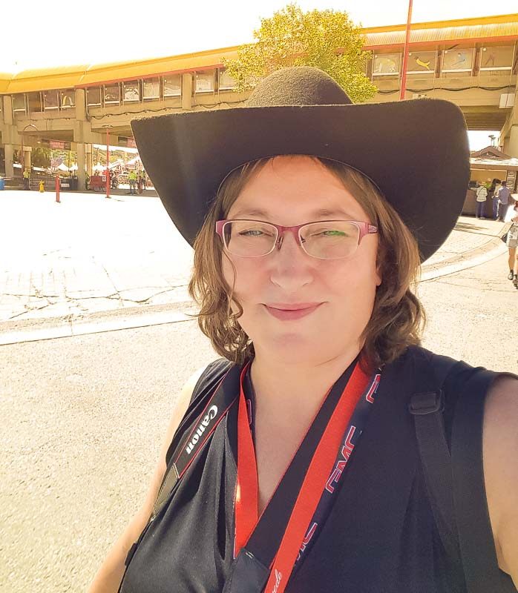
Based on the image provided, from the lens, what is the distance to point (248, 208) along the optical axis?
1237mm

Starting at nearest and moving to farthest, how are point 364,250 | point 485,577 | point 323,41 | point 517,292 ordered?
1. point 485,577
2. point 364,250
3. point 517,292
4. point 323,41

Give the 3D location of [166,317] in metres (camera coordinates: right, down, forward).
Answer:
(-1.08, 0.25, 5.33)

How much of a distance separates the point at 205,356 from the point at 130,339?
34.5 inches

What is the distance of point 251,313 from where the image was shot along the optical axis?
1248mm

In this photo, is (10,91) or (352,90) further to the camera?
(10,91)

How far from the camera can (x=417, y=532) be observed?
89cm

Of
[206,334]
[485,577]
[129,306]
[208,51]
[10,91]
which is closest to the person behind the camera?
[485,577]

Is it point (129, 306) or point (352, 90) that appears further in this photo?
point (352, 90)

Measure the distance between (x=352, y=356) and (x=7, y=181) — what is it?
3739cm

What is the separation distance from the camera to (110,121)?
33.9m

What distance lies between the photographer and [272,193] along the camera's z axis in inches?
47.1

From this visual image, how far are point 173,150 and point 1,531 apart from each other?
198cm

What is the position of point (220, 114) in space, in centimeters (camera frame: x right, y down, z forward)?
(-10, -49, 121)

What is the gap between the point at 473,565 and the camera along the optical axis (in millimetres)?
832

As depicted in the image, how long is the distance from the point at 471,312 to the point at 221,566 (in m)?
5.59

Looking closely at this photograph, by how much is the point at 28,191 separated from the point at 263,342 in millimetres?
33400

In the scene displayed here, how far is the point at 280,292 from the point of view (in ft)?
3.81

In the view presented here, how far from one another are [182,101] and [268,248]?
3223cm

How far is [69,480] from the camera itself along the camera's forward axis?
251 cm

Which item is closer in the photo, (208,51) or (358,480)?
(358,480)

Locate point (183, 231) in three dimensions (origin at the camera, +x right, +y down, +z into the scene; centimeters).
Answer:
(-28, -24, 167)

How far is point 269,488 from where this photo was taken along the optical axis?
1.15m
